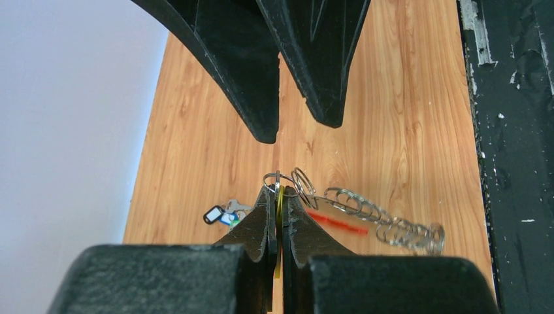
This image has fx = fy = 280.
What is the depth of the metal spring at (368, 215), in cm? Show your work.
True size ~ 19.4 cm
Edge pixels: (294, 186), (443, 245)
Size in pixels = sqrt((443 - 294)**2 + (245 - 186)**2) = 160 px
Depth = focal length * true size / size in pixels = 280 * 19.4 / 160 = 34.0 cm
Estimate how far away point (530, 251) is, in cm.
24.7
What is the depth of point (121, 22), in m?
0.745
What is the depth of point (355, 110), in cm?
39.3
